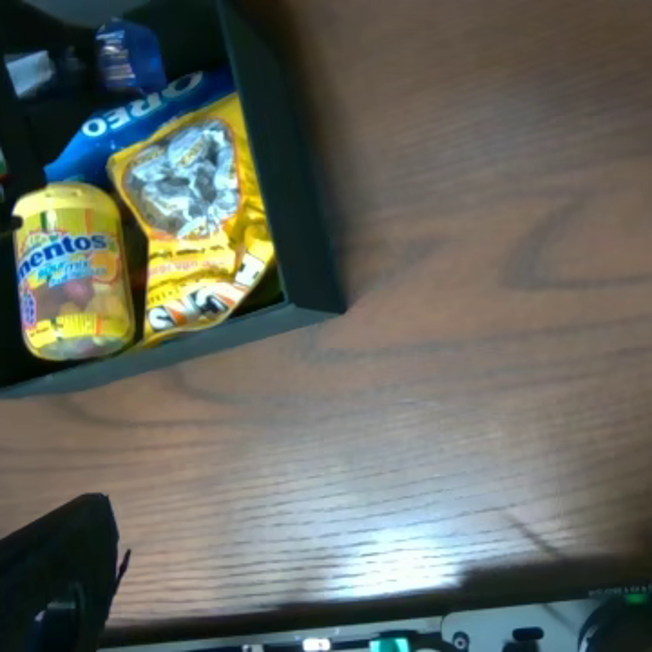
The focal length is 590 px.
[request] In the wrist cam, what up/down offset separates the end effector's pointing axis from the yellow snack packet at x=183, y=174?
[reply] up by 1.0 cm
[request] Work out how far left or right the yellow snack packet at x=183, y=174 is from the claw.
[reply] left by 11.1 cm
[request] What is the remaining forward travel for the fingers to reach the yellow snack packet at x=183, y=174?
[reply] 26.5 cm
